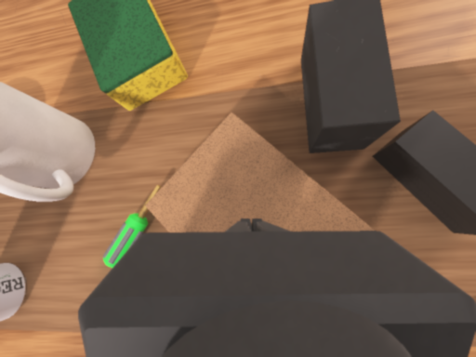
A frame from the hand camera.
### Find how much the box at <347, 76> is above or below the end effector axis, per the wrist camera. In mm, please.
Up by 92 mm.

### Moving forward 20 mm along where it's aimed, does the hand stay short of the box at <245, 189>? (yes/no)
Yes.

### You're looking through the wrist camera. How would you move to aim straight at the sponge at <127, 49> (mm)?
Left by 105 mm and up by 127 mm.

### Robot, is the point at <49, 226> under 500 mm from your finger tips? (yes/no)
Yes.

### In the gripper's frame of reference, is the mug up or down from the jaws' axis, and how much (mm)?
Up by 43 mm.

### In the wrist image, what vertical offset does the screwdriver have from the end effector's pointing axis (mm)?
Down by 32 mm.

